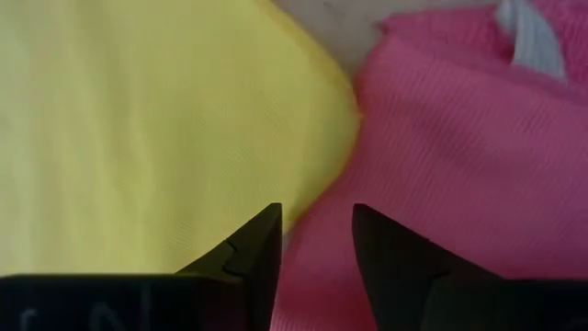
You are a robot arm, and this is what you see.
Before approaching the pink towel at pixel x=460, y=157, the arm must first move 1.9 inches right and 0.9 inches up.
Seen from the camera, the pink towel at pixel x=460, y=157 lies at a depth of 4.1 inches.
